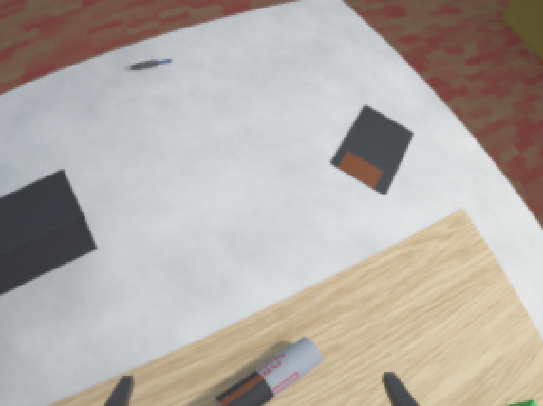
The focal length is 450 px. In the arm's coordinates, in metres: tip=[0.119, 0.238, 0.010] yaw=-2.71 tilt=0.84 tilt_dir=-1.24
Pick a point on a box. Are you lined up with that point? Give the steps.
Box: at (18, 238)
Spot straight below the gripper: (234, 400)
Gap right in the picture ≈ -0.134 m
Gap up in the picture ≈ 0.087 m
Picture right, in the arm's axes = (cos(yaw), sin(yaw)) = (cos(-2.71), sin(-2.71)) = (-0.908, -0.418)
Picture up, in the arm's axes = (-sin(yaw), cos(yaw)) = (0.418, -0.908)
Move = gap right × picture right + gap up × picture up = -0.134 × (-0.908, -0.418) + 0.087 × (0.418, -0.908) = (0.158, -0.023) m
New position = tip + move = (0.119, 0.238) + (0.158, -0.023) = (0.277, 0.215) m
Length of the move = √(0.158² + (-0.023)²) = 0.160 m
Lined up (within 0.02 m)? 0.160 ≥ 0.02, so no
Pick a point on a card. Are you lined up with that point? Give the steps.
Card: at (373, 150)
Spot straight below the gripper: (234, 400)
Gap right in the picture ≈ 0.124 m
Gap up in the picture ≈ 0.206 m
Picture right, in the arm's axes = (cos(yaw), sin(yaw)) = (cos(-2.71), sin(-2.71)) = (-0.908, -0.418)
Picture up, in the arm's axes = (-sin(yaw), cos(yaw)) = (0.418, -0.908)
Move = gap right × picture right + gap up × picture up = 0.124 × (-0.908, -0.418) + 0.206 × (0.418, -0.908) = (-0.026, -0.239) m
New position = tip + move = (0.119, 0.238) + (-0.026, -0.239) = (0.093, -0.001) m
Length of the move = √((-0.026)² + (-0.239)²) = 0.240 m
Lined up (within 0.02 m)? 0.240 ≥ 0.02, so no
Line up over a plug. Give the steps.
Plug: at (149, 63)
Spot straight below the gripper: (234, 400)
Gap right in the picture ≈ -0.074 m
Gap up in the picture ≈ 0.286 m
Picture right, in the arm's axes = (cos(yaw), sin(yaw)) = (cos(-2.71), sin(-2.71)) = (-0.908, -0.418)
Picture up, in the arm's axes = (-sin(yaw), cos(yaw)) = (0.418, -0.908)
Move = gap right × picture right + gap up × picture up = -0.074 × (-0.908, -0.418) + 0.286 × (0.418, -0.908) = (0.187, -0.229) m
New position = tip + move = (0.119, 0.238) + (0.187, -0.229) = (0.306, 0.009) m
Length of the move = √(0.187² + (-0.229)²) = 0.296 m
Lined up already (within 0.02 m)? 0.296 ≥ 0.02, so no
